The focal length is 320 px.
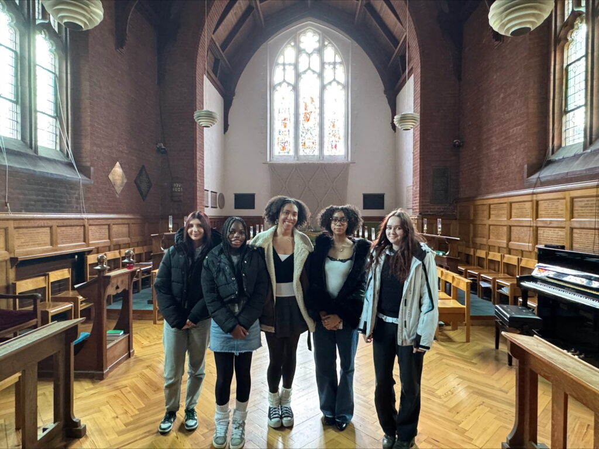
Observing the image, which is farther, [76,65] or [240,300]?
[76,65]

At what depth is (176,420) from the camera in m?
2.20

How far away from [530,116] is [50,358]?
7158mm

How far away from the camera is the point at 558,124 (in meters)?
5.04

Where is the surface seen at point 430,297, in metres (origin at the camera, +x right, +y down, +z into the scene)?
(0.72, 0.40, 1.73)

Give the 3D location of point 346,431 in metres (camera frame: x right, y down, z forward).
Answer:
(0.31, 1.37, 2.09)

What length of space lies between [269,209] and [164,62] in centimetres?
698

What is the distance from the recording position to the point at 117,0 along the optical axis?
598cm

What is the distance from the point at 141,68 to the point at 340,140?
591cm

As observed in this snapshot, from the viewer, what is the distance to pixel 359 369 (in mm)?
3002

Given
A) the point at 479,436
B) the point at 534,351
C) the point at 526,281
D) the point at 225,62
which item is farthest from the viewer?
the point at 225,62

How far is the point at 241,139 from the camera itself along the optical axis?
10141 millimetres

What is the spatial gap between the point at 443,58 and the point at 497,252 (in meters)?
4.45

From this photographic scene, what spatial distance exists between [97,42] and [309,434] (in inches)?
262

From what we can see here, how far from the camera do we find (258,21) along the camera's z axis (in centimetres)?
945

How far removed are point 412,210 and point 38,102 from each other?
758 cm

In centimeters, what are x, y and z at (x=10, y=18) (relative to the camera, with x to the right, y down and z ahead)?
(-386, -276, 422)

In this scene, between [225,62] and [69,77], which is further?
[225,62]

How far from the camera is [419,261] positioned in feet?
5.80

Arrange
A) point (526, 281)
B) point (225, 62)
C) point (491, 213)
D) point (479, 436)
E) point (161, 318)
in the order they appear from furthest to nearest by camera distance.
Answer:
point (225, 62) > point (491, 213) > point (161, 318) > point (526, 281) > point (479, 436)

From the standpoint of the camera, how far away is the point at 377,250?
190cm

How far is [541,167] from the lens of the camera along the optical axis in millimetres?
5172

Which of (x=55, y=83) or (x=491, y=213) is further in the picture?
(x=491, y=213)
